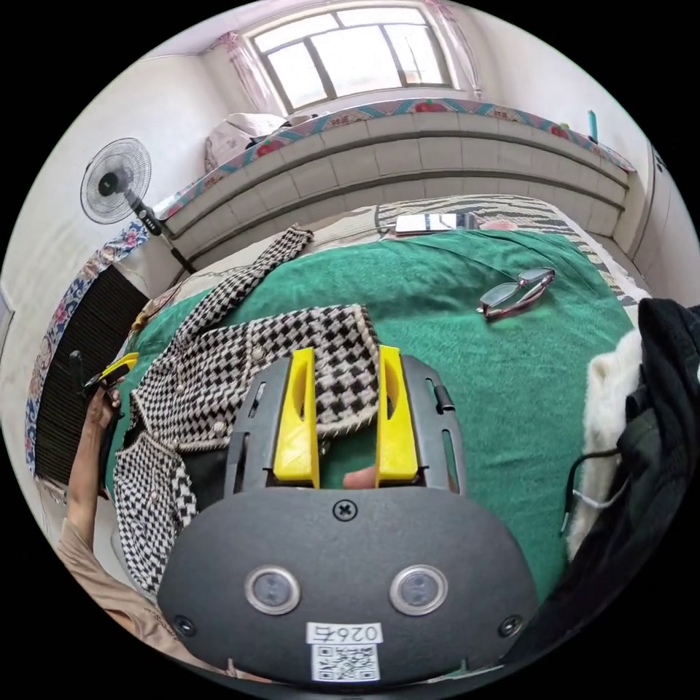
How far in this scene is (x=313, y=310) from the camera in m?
0.30

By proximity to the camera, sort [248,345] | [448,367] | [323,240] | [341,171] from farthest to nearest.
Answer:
[341,171] → [323,240] → [248,345] → [448,367]

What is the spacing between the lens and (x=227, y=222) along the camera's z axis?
3.457 feet

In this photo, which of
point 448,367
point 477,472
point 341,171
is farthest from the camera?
point 341,171

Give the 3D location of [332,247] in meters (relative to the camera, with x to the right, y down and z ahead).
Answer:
(-0.046, -0.252, 0.438)

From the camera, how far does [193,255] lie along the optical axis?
1.25 m

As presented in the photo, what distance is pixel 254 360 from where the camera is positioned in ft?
0.99

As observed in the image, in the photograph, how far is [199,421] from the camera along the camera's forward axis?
0.896ft

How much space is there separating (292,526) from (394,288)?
0.32 m

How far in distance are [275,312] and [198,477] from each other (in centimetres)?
31.4

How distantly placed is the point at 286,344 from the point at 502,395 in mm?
295

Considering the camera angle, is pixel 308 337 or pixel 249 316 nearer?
pixel 308 337

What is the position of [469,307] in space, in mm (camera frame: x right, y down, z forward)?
(174, -72, 269)

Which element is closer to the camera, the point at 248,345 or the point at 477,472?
the point at 477,472

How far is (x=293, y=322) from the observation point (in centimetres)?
30.2

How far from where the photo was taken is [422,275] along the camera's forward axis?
0.30m

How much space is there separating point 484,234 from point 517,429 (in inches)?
13.84

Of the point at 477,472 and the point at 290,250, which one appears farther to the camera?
the point at 290,250

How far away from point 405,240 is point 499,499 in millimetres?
422

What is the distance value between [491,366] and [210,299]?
22.13 inches

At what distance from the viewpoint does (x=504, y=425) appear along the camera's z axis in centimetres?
18.0

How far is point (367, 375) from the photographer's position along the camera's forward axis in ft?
0.81

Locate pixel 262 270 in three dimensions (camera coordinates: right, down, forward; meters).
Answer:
(-0.206, -0.198, 0.427)
